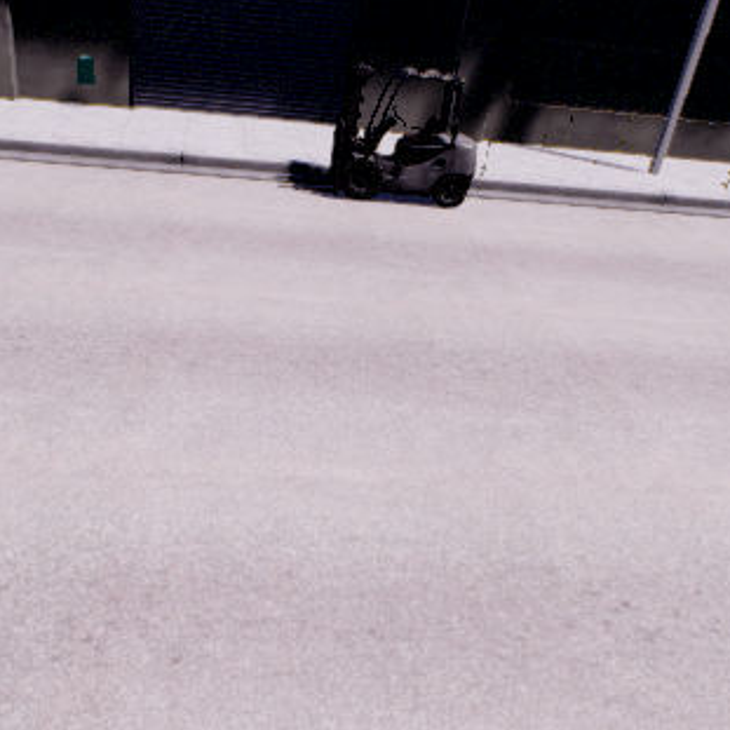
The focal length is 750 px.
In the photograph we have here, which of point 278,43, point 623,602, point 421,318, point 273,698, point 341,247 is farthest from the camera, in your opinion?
point 278,43

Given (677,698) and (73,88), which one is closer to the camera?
(677,698)

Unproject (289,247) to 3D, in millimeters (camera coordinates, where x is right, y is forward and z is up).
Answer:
(-1175, 11293, 1739)

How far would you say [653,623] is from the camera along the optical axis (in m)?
5.47

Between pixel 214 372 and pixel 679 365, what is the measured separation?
567 cm

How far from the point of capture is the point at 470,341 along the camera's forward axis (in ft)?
30.4

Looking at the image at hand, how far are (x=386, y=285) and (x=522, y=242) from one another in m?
3.63

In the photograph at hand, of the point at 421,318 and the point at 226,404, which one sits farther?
the point at 421,318

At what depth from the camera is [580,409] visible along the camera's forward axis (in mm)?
8141

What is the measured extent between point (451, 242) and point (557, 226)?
2765 mm

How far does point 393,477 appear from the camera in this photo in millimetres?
6520

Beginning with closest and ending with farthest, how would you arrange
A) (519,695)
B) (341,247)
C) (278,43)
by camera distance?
(519,695)
(341,247)
(278,43)

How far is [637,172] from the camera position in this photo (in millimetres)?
18265

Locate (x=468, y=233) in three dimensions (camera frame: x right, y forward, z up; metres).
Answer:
(1.69, 13.15, 2.21)

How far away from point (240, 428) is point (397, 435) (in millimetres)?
1485

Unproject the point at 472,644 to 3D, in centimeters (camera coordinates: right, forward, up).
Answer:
(69, 500, -186)

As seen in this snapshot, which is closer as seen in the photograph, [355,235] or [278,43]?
[355,235]

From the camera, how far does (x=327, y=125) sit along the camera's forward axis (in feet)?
60.9

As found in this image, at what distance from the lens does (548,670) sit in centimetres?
492

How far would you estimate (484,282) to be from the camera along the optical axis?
11.1 meters

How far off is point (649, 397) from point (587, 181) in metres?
9.27

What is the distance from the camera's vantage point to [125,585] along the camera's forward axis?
4909mm

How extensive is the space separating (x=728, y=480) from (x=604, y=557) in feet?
6.76
